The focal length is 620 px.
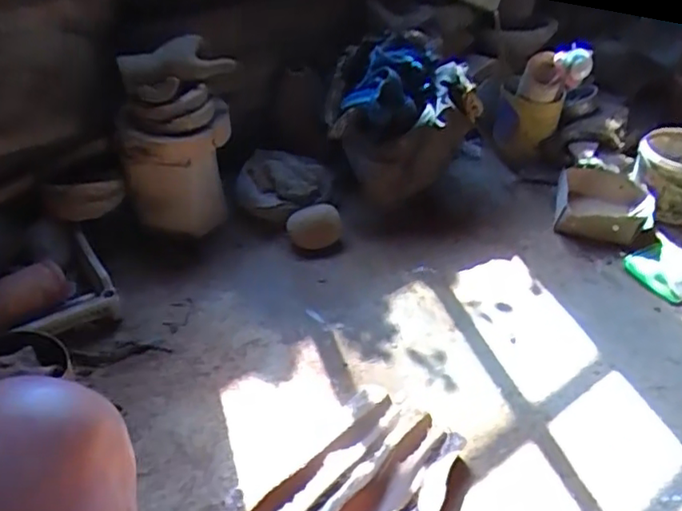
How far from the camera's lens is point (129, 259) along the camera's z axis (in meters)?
1.274

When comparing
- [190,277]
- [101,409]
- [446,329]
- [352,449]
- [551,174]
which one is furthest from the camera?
[551,174]

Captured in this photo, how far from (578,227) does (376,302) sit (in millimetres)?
453

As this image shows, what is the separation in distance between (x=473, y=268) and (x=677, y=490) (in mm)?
501

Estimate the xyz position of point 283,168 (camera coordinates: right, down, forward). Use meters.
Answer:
(-0.114, -0.172, 1.239)

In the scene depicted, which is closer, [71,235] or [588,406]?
[588,406]

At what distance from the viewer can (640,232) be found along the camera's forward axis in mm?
1194

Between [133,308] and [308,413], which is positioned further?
[133,308]

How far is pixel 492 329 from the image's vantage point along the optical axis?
1.071m

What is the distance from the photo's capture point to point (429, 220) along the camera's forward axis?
129.5 cm

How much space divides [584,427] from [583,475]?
7.8cm

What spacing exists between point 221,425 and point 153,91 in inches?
21.19

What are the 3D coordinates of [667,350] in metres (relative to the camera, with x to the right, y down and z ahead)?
(0.539, 0.157, 1.007)

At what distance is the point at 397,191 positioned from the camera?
50.77 inches

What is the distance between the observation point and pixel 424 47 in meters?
1.209

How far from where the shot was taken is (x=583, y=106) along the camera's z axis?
4.756 ft

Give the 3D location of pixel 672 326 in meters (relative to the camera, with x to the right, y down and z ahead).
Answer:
(0.572, 0.123, 1.052)

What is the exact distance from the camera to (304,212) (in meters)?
1.229

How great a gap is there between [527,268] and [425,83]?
398mm

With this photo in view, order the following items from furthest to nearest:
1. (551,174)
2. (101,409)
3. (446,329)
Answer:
(551,174)
(446,329)
(101,409)

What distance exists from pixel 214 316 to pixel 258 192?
27.5 centimetres

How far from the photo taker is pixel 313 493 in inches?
31.55
